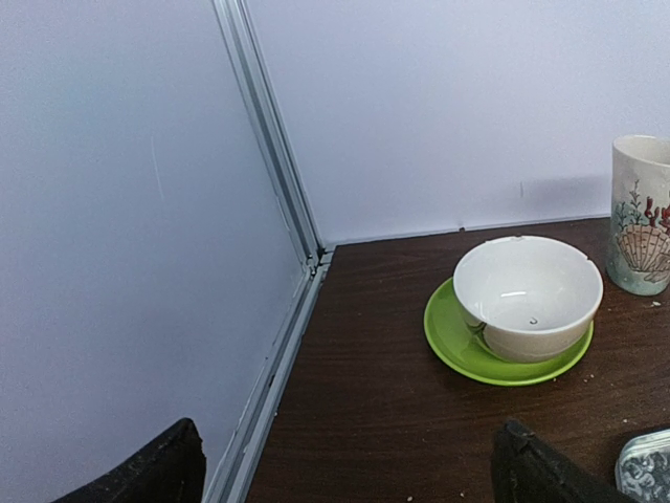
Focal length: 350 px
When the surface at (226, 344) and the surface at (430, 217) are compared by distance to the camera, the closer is the surface at (226, 344).
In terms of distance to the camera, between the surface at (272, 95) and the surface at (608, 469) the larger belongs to the surface at (272, 95).
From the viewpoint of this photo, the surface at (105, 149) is 19.8 centimeters away.
